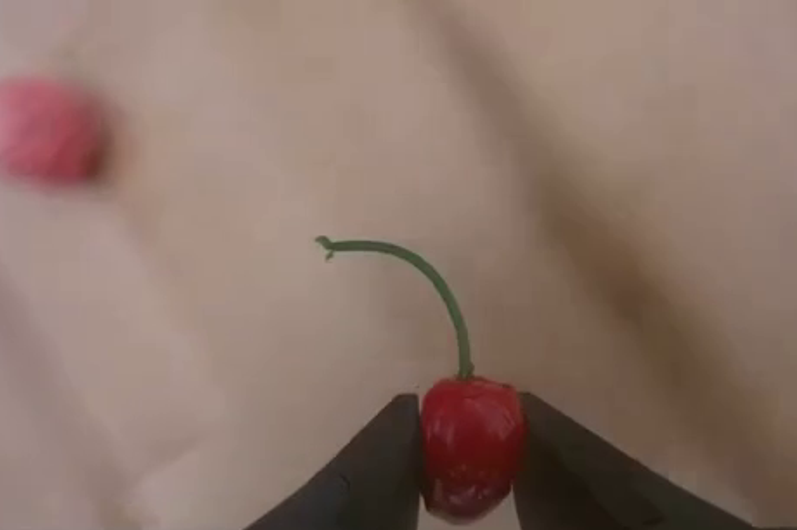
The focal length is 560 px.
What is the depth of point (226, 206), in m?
0.130
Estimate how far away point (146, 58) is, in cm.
13.1
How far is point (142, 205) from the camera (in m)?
0.137
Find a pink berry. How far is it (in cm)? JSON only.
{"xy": [35, 122], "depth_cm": 12.9}
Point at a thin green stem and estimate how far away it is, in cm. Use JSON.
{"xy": [347, 245], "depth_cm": 12.3}
